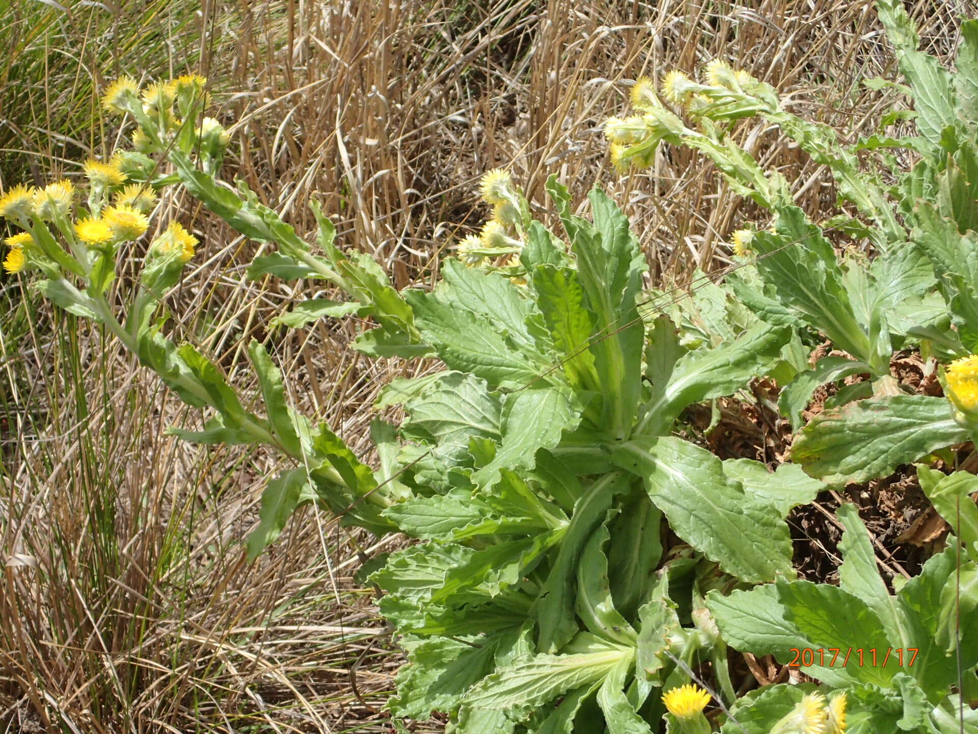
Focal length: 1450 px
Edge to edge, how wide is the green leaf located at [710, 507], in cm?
A grasp on the green leaf located at [710, 507] requires a jaw opening of about 5.7 centimeters.

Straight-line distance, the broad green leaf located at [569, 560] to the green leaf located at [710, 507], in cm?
Going straight from the broad green leaf located at [569, 560] to the green leaf located at [710, 507] covers 12.4 centimeters.

